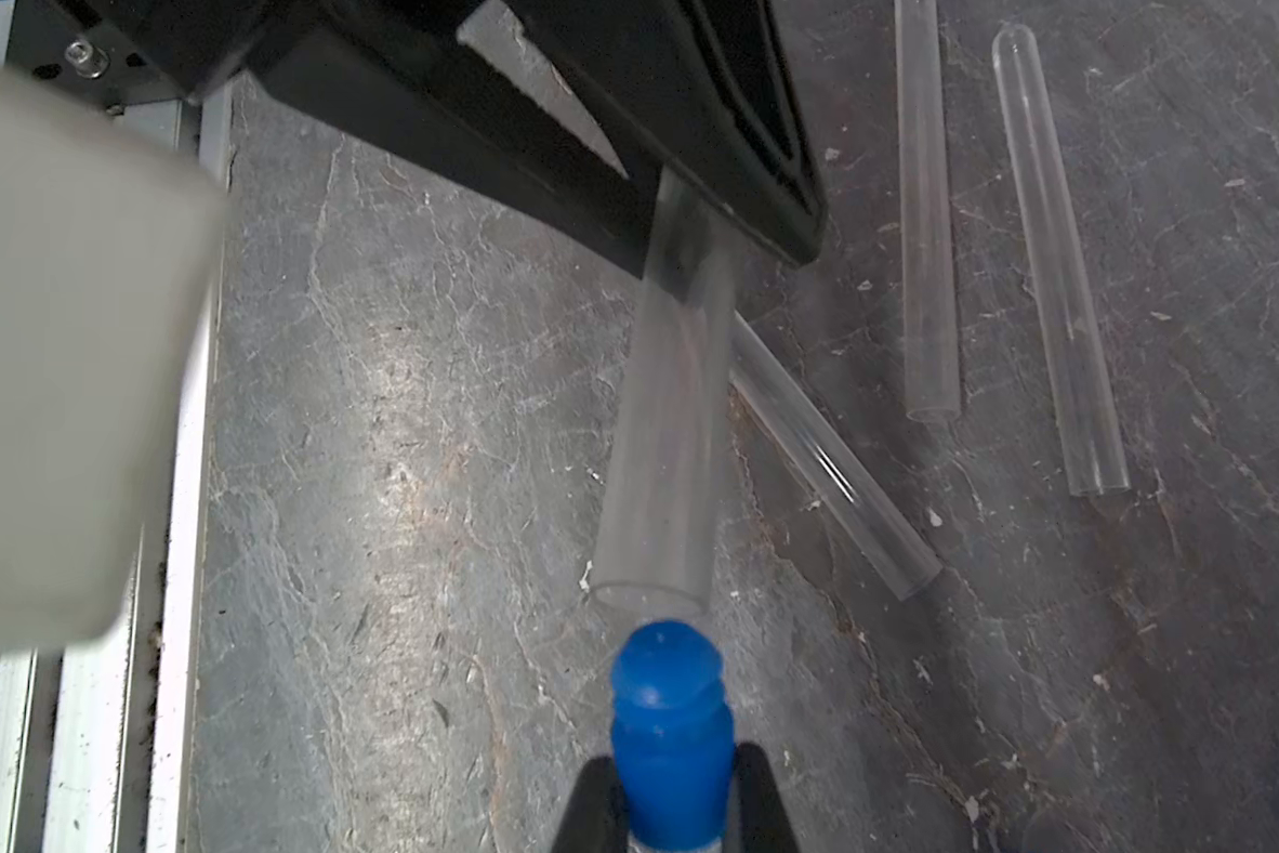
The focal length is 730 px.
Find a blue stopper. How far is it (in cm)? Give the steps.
Position in the image: (669, 735)
Endpoints: (610, 740), (732, 732)
Apparent size = √((732 - 610)² + (740 - 732)²) = 122 px
Actual size ≈ 1.5 cm
Depth = focal length × actual size / apparent size = 730 × 1.5 / 122 = 9.0 cm
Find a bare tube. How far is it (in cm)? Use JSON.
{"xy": [1095, 464], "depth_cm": 20.4}
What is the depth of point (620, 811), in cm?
8.7
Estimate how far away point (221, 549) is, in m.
0.221
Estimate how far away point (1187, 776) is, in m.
0.192
